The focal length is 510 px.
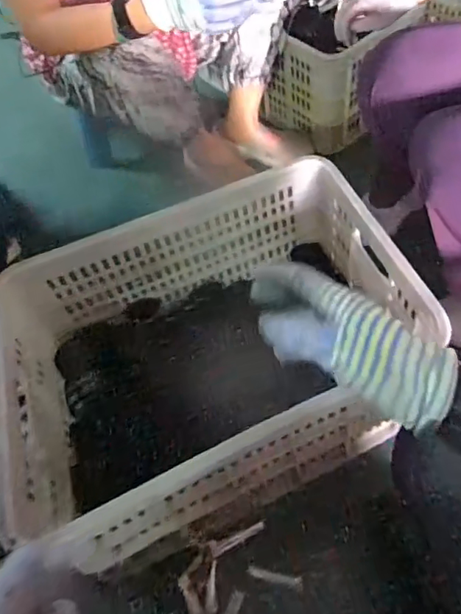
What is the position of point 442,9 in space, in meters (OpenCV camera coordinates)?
(0.521, -0.716, 1.063)

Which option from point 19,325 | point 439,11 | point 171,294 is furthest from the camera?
point 439,11

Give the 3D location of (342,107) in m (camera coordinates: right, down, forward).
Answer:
(0.245, -0.435, 1.025)

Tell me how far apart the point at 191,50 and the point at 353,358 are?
2.848 feet

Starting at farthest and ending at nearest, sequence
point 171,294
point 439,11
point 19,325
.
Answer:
1. point 439,11
2. point 171,294
3. point 19,325

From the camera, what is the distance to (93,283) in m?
0.833

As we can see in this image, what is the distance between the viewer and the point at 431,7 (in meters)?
1.078

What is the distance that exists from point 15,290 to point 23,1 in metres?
0.440

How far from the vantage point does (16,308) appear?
0.757 metres

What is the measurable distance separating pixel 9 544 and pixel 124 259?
364 millimetres

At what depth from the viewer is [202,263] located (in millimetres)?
895

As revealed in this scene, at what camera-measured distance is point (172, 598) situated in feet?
2.647

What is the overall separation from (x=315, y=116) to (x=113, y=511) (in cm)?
84.4

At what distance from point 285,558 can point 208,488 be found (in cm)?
13.3

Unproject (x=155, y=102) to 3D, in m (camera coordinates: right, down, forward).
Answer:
(-0.122, -0.330, 0.773)

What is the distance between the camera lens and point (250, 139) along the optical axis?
1095 mm

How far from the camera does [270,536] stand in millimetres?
822

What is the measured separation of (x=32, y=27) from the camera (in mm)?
742

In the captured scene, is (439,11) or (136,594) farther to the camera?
(439,11)

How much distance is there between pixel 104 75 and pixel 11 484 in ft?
1.758

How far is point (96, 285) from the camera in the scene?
0.838 meters

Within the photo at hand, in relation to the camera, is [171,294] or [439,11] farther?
[439,11]
